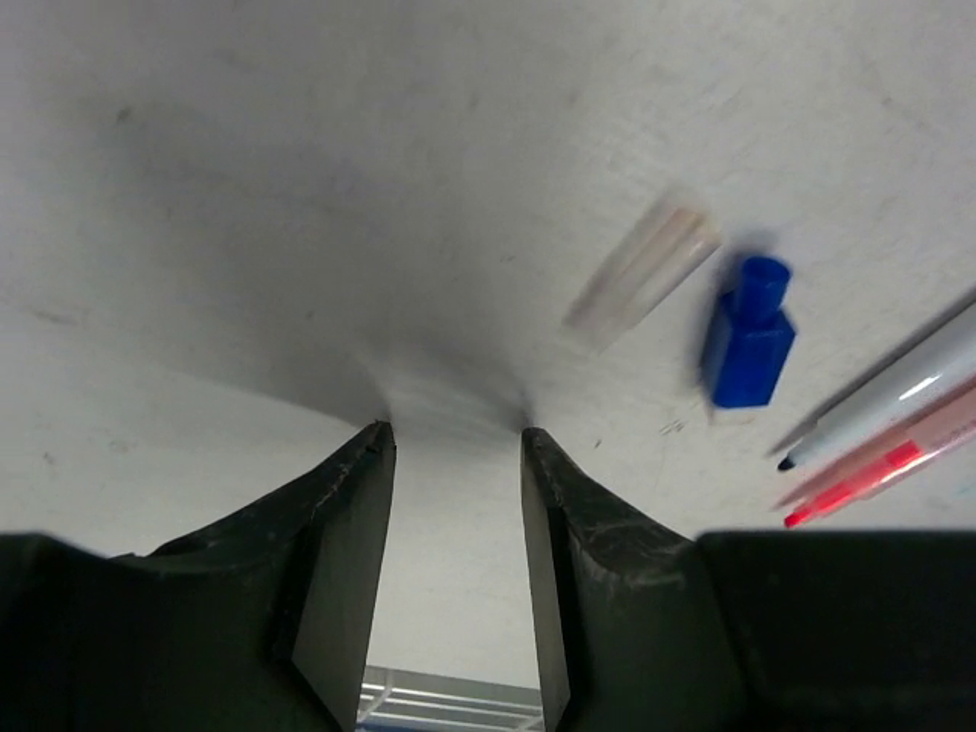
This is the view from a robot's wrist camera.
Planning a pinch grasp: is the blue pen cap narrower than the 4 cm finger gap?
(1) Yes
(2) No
(1) Yes
